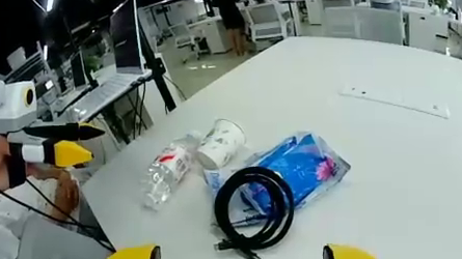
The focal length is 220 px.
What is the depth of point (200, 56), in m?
4.50
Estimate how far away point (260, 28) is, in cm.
264.5
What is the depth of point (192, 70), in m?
3.82
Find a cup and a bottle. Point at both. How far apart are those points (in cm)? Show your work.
Cup: pixel (226, 138), depth ≈ 38.1 cm
Bottle: pixel (170, 166), depth ≈ 37.2 cm
Difference in the image plane ≈ 11.0 cm
Depth difference = 38.1 - 37.2 = 0.9 cm
Distance = sqrt(difference in the image plane^2 + depth difference^2) = sqrt(11.0^2 + 0.9^2) = 11.0 cm
